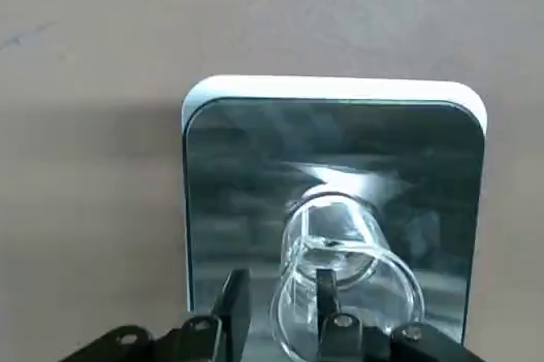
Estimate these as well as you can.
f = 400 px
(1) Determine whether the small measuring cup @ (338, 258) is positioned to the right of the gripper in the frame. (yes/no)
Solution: Yes
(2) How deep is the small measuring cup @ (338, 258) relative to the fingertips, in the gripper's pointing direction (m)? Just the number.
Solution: 0.013
